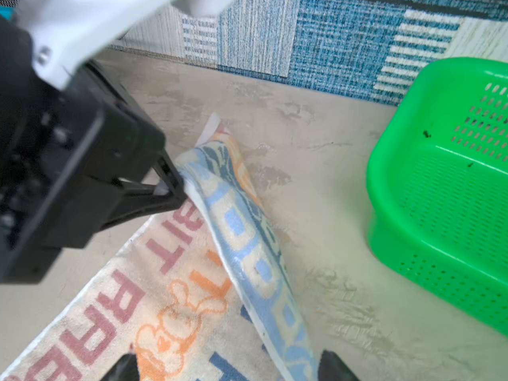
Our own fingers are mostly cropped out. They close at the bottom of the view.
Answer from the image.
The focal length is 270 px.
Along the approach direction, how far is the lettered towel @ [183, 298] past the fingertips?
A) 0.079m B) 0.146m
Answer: B
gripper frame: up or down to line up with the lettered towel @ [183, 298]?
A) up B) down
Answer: B
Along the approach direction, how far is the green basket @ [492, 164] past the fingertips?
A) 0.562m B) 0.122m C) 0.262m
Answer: C
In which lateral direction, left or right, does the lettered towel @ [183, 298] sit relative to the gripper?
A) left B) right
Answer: A
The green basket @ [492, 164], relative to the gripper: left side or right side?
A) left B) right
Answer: B
